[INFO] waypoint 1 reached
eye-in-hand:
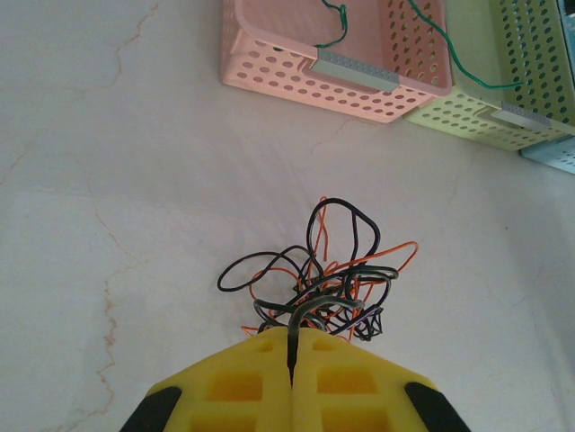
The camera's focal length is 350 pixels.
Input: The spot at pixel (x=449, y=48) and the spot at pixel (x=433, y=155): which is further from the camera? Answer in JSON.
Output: {"value": "spot at pixel (x=433, y=155)"}
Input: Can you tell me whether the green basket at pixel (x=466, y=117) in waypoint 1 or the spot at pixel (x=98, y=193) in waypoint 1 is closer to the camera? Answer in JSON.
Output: {"value": "spot at pixel (x=98, y=193) in waypoint 1"}
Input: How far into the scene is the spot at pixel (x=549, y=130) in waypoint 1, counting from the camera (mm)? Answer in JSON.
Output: {"value_mm": 392}
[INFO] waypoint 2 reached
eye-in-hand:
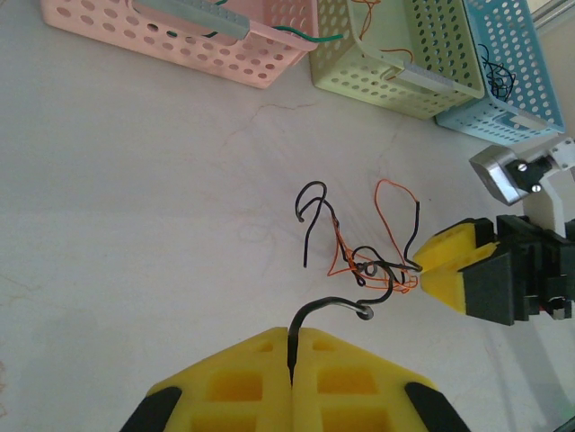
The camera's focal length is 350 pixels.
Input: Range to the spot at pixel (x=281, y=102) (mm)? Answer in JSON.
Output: {"value_mm": 367}
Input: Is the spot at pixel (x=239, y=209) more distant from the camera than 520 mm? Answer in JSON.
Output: {"value": false}
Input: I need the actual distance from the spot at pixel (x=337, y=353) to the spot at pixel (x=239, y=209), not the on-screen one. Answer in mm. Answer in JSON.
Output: {"value_mm": 243}
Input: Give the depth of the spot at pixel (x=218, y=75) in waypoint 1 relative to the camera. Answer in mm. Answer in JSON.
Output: {"value_mm": 322}
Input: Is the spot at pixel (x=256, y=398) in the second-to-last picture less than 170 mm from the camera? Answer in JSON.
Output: {"value": true}
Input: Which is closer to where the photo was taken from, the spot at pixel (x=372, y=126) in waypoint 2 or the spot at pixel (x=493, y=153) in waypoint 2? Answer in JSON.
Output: {"value": "spot at pixel (x=493, y=153) in waypoint 2"}
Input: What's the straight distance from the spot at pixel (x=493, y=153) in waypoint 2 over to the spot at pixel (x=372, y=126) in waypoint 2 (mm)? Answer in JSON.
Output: {"value_mm": 178}
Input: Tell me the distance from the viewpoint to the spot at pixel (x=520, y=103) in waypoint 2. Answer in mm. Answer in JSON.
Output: {"value_mm": 583}
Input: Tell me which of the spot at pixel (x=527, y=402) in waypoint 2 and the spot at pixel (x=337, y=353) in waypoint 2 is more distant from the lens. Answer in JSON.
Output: {"value": "spot at pixel (x=527, y=402) in waypoint 2"}
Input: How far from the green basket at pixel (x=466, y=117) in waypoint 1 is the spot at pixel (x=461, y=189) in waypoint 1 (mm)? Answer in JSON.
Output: {"value_mm": 86}
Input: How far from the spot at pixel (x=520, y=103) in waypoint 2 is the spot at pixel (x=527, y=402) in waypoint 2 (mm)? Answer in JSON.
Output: {"value_mm": 452}
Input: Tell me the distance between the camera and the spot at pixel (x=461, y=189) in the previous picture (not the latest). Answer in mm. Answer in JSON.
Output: {"value_mm": 421}
